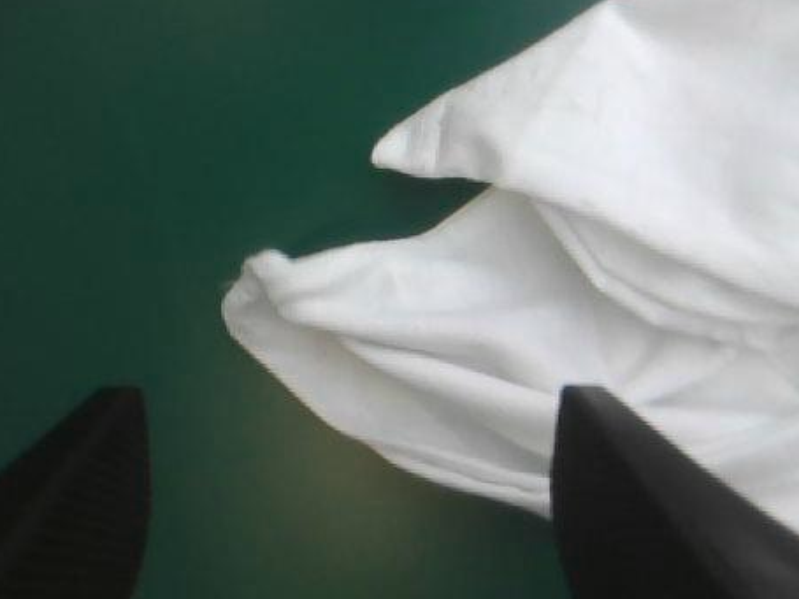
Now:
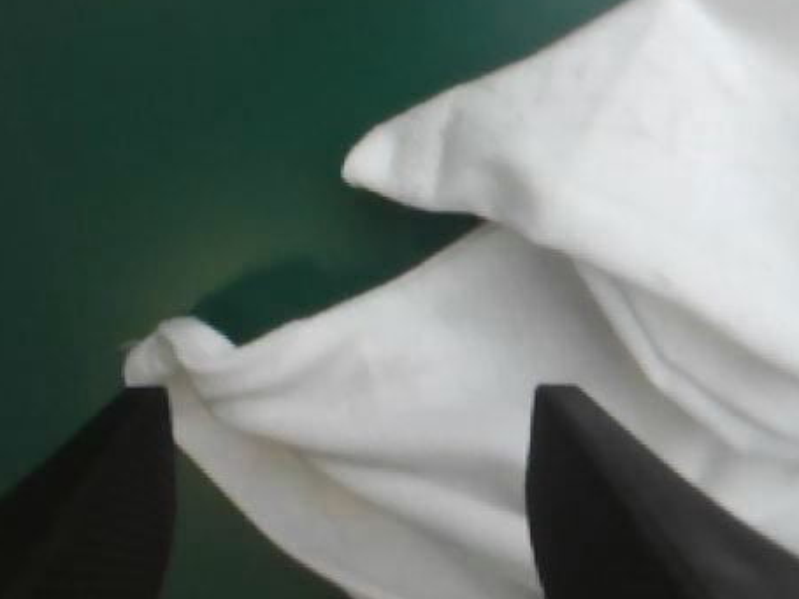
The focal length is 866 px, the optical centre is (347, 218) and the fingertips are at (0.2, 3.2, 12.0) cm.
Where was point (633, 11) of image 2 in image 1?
[572, 28]
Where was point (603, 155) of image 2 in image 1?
[549, 125]
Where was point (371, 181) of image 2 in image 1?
[391, 163]
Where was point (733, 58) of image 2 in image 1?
[644, 52]
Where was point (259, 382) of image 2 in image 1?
[311, 286]
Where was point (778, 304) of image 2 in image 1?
[675, 216]
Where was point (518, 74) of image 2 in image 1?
[491, 77]
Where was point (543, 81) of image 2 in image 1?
[508, 80]
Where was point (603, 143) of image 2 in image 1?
[549, 117]
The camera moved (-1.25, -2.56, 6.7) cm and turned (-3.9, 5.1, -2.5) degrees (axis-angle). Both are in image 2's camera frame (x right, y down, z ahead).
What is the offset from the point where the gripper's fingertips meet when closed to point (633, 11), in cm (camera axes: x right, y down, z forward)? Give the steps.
Match in image 1: (572, 28)
Lens distortion: small
Corrected for the turn = (572, 28) rotated by (3.9, -5.1, 2.5) degrees = (504, -22)
Shift in x = 504 - 633 = -129 px
Pixels from centre = 504 - 347 = 157 px
Depth = (focal length × move right - pixels from centre × move ahead) / shift = (866 × (-1.25) - 157 × 6.7) / (-129) = (-1082.5 - 1051.9) / (-129) = -2134.4 / (-129) = 16.5 cm
Right of the camera = (x - centre x) × depth / focal length = (633 - 347) × 16.5 / 866 = 5.4 cm
Down from the camera = (y - centre y) × depth / focal length = (11 - 218) × 16.5 / 866 = -3.9 cm
From the fingertips = (right, down, depth) - fingertips = (5.4, -3.9, 16.5) - (0.2, 3.2, 12.0) = (5.2, -7.1, 4.5) cm
Is that point where the fingertips would close? no
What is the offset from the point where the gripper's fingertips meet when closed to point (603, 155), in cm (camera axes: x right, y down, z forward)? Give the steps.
Match in image 1: (549, 125)
Lens distortion: small
Corrected for the turn = (549, 125) rotated by (3.9, -5.1, 2.5) degrees = (476, 74)
Shift in x = 476 - 603 = -127 px
Pixels from centre = 476 - 347 = 129 px
Depth = (focal length × move right - pixels from centre × move ahead) / shift = (866 × (-1.25) - 129 × 6.7) / (-127) = (-1082.5 - 864.3) / (-127) = -1946.8 / (-127) = 15.3 cm
Right of the camera = (x - centre x) × depth / focal length = (603 - 347) × 15.3 / 866 = 4.5 cm
Down from the camera = (y - centre y) × depth / focal length = (155 - 218) × 15.3 / 866 = -1.1 cm
From the fingertips = (right, down, depth) - fingertips = (4.5, -1.1, 15.3) - (0.2, 3.2, 12.0) = (4.3, -4.3, 3.3) cm
Is that point where the fingertips would close? no
